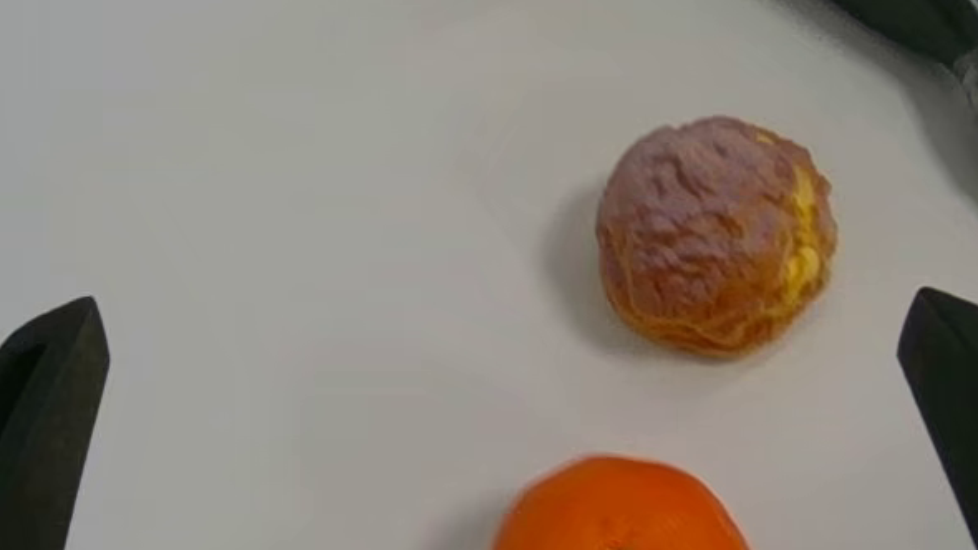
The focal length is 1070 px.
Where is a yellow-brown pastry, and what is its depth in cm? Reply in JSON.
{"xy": [720, 196], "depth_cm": 31.4}
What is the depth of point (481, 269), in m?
0.385
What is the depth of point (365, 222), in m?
0.400
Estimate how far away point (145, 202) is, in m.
0.419
